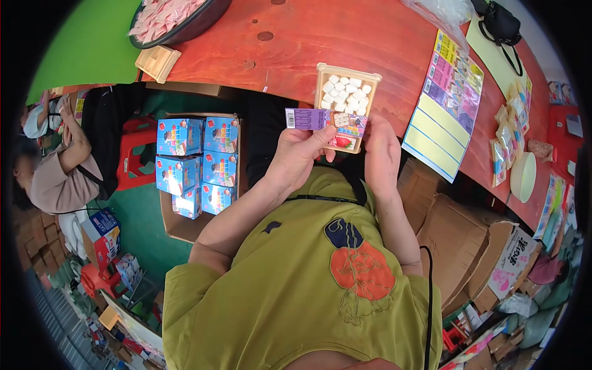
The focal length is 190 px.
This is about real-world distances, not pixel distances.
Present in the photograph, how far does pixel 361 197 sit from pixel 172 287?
1.175 feet

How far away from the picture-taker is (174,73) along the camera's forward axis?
0.291 m

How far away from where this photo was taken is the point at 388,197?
11.00 inches

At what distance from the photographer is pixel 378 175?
0.262m

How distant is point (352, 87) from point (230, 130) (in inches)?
23.91

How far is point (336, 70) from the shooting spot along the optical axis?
0.192 m

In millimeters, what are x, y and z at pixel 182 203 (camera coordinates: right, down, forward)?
(-582, 67, 804)

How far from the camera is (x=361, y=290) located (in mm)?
192

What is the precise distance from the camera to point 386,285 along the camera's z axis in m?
0.203

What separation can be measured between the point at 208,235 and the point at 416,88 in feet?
1.611

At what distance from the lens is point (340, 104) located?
0.751 ft

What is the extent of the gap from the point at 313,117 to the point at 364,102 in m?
0.074

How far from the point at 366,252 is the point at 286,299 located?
132mm

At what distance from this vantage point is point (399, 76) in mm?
279

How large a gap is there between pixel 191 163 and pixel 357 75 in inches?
27.52

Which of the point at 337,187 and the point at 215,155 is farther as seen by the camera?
the point at 215,155

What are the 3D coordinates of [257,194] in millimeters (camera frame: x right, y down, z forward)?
(-65, 6, 285)

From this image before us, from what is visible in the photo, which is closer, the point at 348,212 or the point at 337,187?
the point at 348,212

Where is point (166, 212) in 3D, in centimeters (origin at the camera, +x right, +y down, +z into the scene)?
(-66.7, 10.9, 76.4)

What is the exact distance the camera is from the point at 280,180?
0.276m

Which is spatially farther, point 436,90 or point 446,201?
point 446,201

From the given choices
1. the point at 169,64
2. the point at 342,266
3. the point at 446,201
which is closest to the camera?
the point at 342,266

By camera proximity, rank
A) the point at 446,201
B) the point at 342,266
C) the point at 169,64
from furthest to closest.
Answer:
the point at 446,201 > the point at 169,64 > the point at 342,266
